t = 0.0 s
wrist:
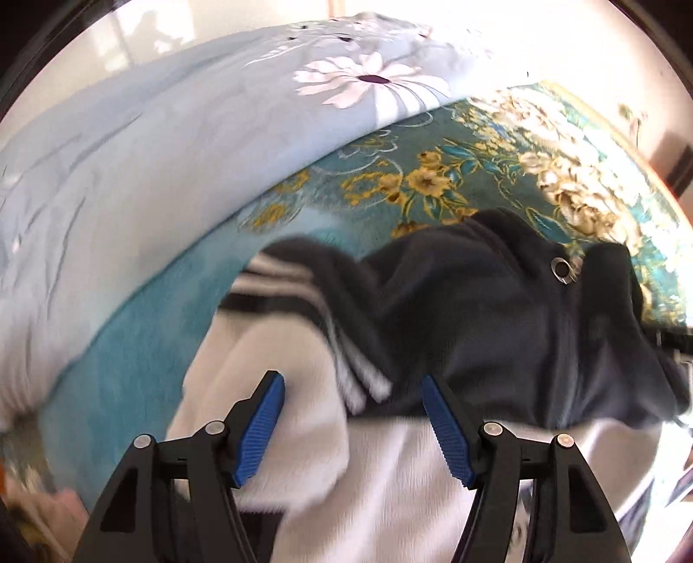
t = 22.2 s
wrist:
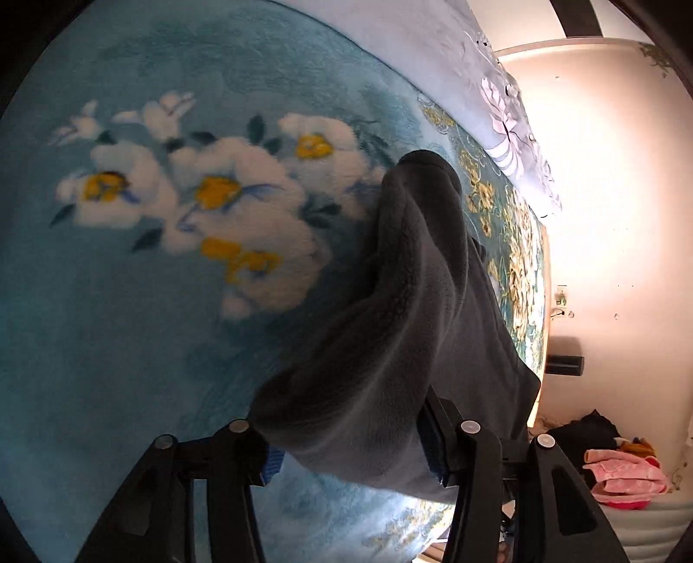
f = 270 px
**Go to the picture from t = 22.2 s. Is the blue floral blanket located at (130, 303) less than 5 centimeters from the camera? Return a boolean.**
false

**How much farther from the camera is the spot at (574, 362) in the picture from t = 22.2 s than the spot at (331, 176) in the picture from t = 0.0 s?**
113.9 centimeters

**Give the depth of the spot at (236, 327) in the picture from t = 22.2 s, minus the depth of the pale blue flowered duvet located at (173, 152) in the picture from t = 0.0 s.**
-11.7 centimeters

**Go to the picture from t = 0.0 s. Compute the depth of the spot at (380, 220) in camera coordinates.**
approx. 23.7 centimeters

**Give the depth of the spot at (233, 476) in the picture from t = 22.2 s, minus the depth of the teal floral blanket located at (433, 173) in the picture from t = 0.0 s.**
-20.5 centimeters

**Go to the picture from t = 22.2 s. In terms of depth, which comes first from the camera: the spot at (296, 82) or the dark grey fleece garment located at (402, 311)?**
the dark grey fleece garment located at (402, 311)

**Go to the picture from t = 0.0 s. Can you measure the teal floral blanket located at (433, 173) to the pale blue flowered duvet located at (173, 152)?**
approx. 32.6 centimeters

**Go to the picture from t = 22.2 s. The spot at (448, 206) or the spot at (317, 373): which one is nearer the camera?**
the spot at (317, 373)

